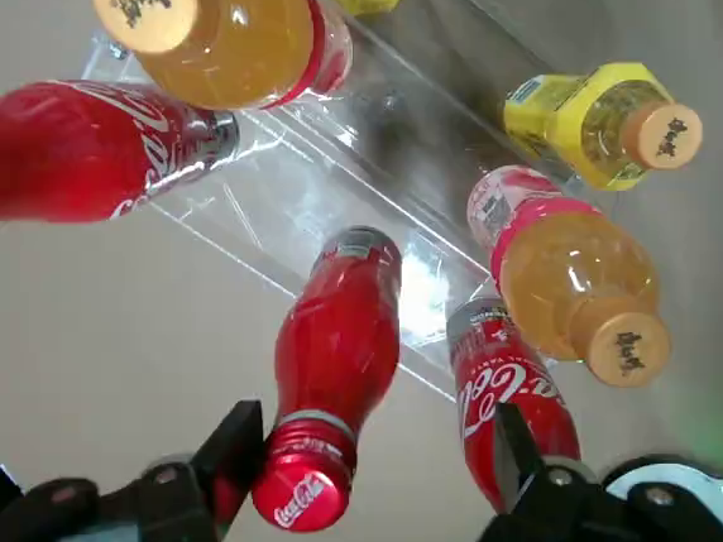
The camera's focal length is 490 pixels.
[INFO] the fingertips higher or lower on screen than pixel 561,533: higher
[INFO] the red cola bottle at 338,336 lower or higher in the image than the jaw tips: higher
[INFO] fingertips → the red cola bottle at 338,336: 0.036 meters
